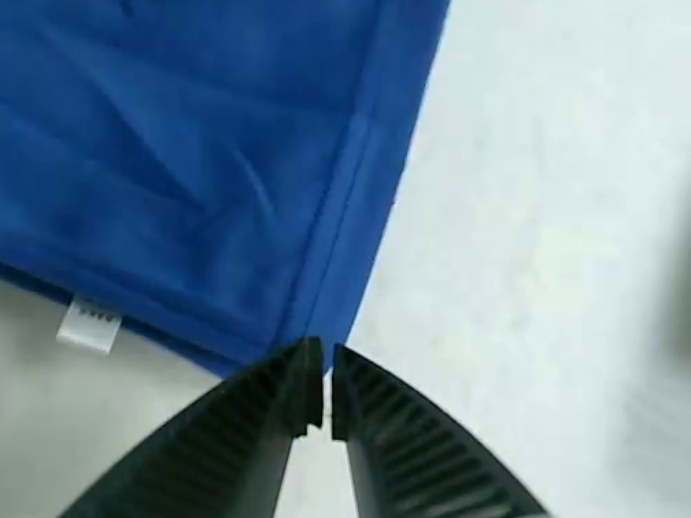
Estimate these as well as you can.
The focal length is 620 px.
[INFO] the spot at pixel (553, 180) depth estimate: 8.2 inches
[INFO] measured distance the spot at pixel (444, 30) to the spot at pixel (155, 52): 3.8 inches
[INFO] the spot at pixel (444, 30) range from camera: 8.5 inches
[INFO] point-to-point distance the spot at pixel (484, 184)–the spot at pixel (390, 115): 1.6 inches
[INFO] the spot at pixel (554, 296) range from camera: 7.9 inches
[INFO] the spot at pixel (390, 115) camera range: 7.4 inches
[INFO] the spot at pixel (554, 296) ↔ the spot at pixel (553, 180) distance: 1.6 inches
